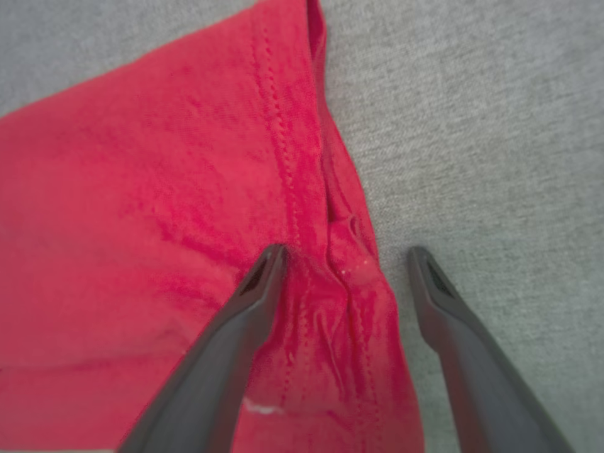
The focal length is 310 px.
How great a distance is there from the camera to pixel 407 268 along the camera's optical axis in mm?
94

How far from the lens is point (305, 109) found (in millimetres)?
91

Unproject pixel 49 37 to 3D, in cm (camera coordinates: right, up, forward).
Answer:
(-10.3, 7.7, 13.0)

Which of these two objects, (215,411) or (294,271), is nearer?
(215,411)

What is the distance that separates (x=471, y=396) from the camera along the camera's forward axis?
60 mm

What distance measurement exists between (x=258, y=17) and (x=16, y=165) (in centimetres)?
12.0

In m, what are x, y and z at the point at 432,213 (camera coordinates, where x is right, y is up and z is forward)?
(0.039, 0.004, 0.088)

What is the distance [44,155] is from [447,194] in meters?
0.152

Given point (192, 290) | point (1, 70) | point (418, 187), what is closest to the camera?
point (418, 187)

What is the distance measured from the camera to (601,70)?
6.9cm

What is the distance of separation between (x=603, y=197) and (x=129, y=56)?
6.27 inches

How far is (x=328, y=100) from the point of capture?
94 millimetres

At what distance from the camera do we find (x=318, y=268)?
98 millimetres

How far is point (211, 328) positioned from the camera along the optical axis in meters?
0.074

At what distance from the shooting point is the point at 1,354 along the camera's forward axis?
15.3 cm

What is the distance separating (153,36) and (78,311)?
0.112 meters

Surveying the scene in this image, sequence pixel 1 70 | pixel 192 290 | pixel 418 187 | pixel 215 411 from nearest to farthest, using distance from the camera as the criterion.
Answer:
pixel 215 411 < pixel 418 187 < pixel 192 290 < pixel 1 70

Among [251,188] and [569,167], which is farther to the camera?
[251,188]

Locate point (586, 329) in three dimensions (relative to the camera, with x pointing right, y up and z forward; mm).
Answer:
(82, -30, 79)

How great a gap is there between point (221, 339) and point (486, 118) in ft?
0.290

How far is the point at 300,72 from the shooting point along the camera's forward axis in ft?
0.293

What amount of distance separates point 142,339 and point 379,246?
3.81 inches

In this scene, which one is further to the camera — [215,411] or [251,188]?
[251,188]
